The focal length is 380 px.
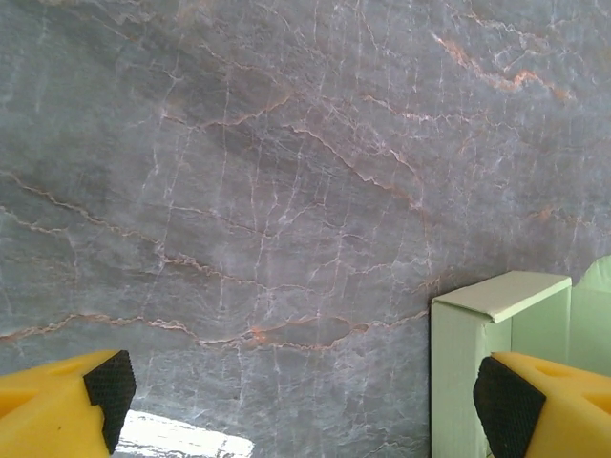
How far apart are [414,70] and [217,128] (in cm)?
12.9

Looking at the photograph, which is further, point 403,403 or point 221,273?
point 403,403

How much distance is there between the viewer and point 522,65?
27.8 cm

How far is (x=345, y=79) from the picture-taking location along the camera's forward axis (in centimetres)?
19.3

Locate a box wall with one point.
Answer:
[473,373]

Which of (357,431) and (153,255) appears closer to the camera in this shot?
(153,255)

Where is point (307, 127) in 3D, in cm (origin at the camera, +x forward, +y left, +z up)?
(18.3, -0.3, 5.0)

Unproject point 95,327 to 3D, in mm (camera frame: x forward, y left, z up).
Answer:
(141, 77, -37)

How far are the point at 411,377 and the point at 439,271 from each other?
0.230ft

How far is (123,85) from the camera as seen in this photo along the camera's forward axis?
13.9 centimetres

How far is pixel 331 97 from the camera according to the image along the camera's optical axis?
0.189 metres

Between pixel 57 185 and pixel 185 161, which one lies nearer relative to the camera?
pixel 57 185

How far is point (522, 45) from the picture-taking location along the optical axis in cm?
27.6

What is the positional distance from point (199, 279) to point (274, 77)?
0.318 feet

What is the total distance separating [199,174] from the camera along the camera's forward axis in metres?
0.157

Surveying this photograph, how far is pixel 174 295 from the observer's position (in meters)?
0.155

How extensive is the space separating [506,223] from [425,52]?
14.4cm

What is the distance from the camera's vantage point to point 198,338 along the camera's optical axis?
0.162 metres
